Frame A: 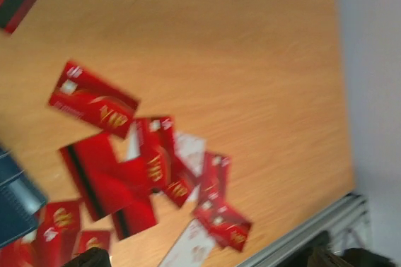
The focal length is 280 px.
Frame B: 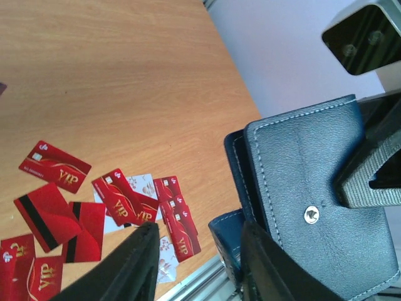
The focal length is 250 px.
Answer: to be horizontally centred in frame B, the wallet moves left.
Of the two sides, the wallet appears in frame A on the left.
